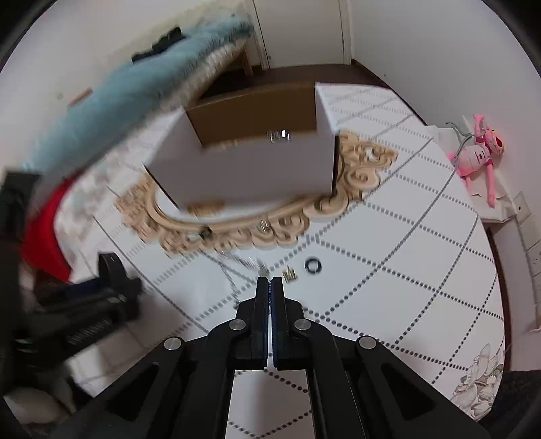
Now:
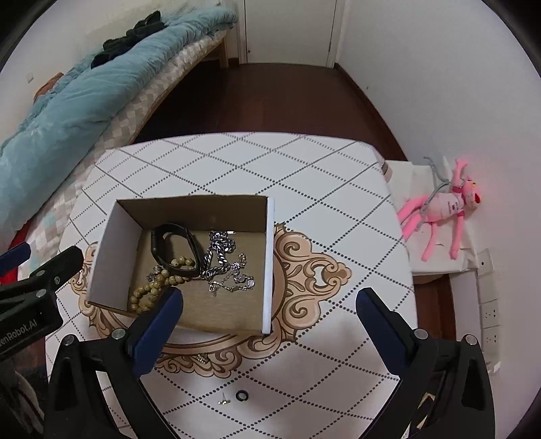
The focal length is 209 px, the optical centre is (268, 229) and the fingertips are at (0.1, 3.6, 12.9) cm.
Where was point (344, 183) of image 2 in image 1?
[373, 107]
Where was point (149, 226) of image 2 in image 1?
[208, 140]
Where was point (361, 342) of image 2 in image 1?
[431, 201]
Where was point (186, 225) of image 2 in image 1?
[244, 130]
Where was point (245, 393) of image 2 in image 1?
[316, 261]
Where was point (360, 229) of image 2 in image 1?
[395, 130]
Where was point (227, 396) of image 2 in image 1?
[295, 269]
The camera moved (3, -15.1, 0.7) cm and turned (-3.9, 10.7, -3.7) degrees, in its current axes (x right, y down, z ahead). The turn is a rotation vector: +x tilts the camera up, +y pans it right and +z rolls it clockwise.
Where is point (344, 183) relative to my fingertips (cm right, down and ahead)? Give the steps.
Match in image 1: (373, 107)
Lens distortion: too large to triangulate
Depth ~ 28.4 cm
Right of the camera ~ 10.9 cm
Down from the camera ~ -6.6 cm
Offset = (right, down, depth) - fingertips = (10.9, -6.6, 28.4) - (0.1, 3.6, 12.9) = (10.8, -10.2, 15.5) cm
Between the fingers? no
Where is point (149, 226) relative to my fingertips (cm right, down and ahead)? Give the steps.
Match in image 1: (208, 140)
Lens distortion: too large to triangulate
Depth ~ 23.3 cm
Right of the camera ~ -15.1 cm
Down from the camera ~ -0.4 cm
Offset = (right, down, depth) - fingertips = (-15.1, -0.4, 23.3) - (0.1, 3.6, 12.9) = (-15.2, -4.0, 10.4) cm
Between the fingers? no
